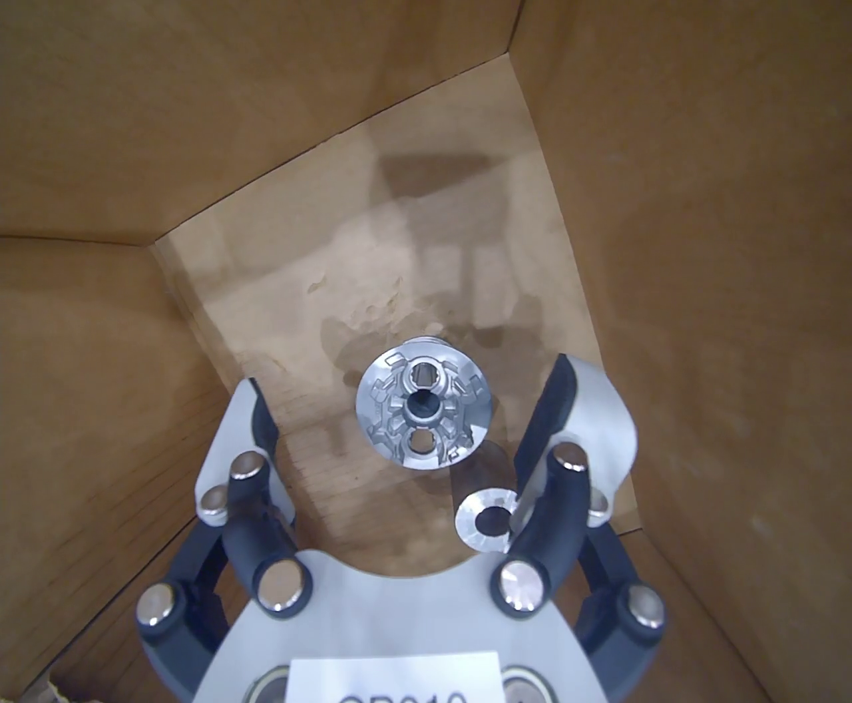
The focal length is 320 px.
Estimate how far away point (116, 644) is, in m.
0.104
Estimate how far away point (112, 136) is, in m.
0.095
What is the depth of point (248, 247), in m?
0.178
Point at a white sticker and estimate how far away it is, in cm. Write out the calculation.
Pixel: (468, 677)
Edges: (288, 677), (501, 677)
Size in the image = 501 − 288 = 213 px
Actual size ≈ 3.2 cm
Depth = focal length × actual size ÷ size in the image = 320 × 3.2 ÷ 213 = 4.8 cm
